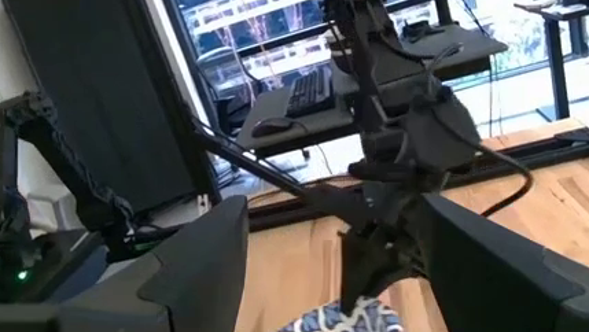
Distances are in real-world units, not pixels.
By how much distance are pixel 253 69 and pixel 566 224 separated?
123.68 inches

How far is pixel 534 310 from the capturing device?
2.49 inches

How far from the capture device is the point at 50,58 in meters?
2.892

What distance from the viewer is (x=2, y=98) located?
278.3 cm

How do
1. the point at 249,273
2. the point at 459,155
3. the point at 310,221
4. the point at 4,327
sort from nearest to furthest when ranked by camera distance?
the point at 4,327 → the point at 459,155 → the point at 249,273 → the point at 310,221

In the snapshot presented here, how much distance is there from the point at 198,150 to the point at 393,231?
50.3 cm

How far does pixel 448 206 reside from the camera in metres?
0.098

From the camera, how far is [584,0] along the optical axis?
2046 millimetres

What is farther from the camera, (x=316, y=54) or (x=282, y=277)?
(x=316, y=54)

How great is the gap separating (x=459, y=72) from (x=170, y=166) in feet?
8.420

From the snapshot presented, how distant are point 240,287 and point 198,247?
2.6 cm

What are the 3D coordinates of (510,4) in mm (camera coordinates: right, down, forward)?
(1672, -1250, 3353)

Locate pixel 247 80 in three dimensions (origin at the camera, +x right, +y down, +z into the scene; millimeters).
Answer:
(-379, -702, 3607)

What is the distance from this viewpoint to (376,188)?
1.425ft

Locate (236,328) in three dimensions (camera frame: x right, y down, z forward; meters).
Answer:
(-0.084, 0.237, 0.669)

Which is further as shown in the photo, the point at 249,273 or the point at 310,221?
the point at 310,221

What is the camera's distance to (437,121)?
1.382 feet

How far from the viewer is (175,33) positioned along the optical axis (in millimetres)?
3503

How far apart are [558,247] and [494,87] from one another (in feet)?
10.517

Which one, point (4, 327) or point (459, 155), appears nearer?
point (4, 327)

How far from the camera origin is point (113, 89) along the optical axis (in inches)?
122.92

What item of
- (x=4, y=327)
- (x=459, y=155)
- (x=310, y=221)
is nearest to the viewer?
(x=4, y=327)

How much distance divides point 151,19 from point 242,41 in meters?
2.907
